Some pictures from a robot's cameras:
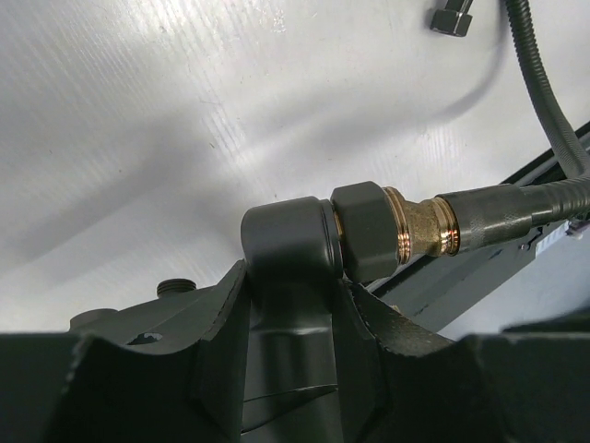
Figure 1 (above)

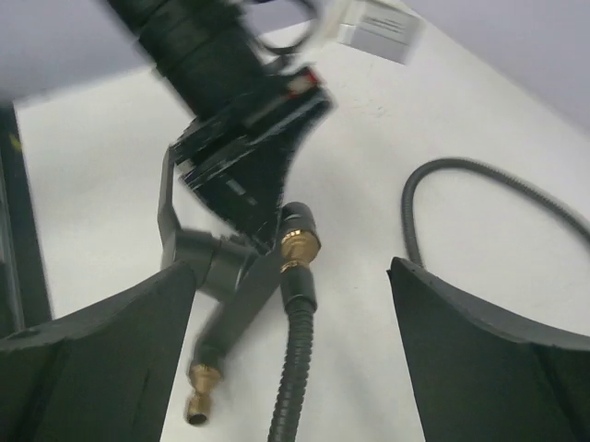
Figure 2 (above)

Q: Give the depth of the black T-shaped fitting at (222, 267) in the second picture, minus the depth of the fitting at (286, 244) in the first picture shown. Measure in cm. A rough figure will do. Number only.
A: 16
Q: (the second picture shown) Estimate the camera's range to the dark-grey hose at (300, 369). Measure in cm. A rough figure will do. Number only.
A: 19
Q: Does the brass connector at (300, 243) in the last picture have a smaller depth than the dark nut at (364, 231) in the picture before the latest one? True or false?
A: False.
